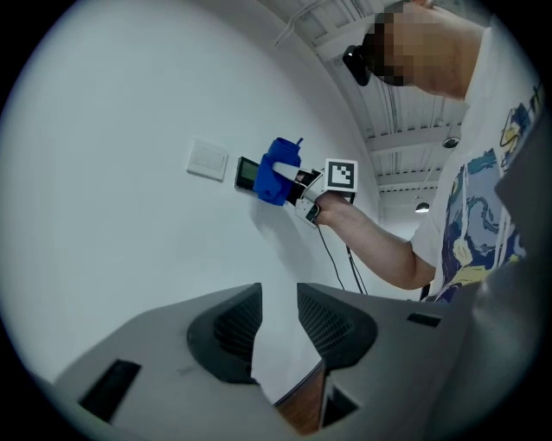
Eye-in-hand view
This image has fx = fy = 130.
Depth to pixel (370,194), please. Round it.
~243 centimetres
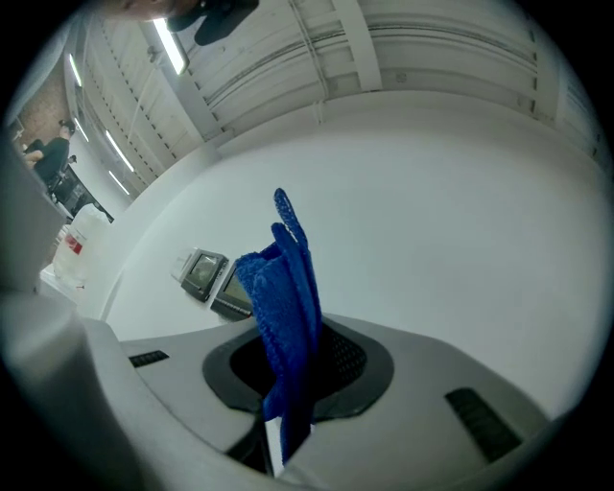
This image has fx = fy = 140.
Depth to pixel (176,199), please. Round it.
~94 centimetres
